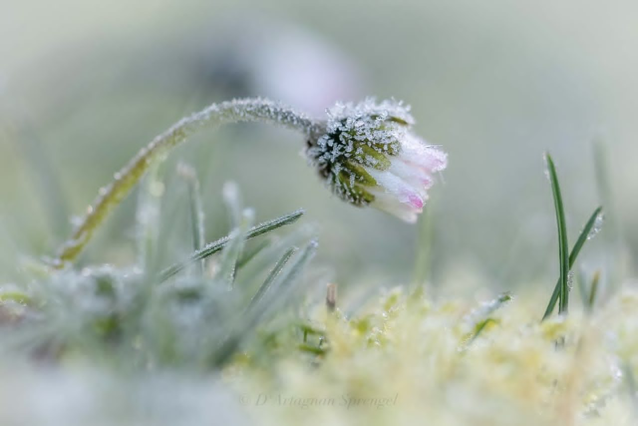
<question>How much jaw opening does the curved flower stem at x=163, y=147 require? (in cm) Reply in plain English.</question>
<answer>Close to 0.2 cm.</answer>
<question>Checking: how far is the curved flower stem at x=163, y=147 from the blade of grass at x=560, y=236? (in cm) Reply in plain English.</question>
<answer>Roughly 5.0 cm.</answer>
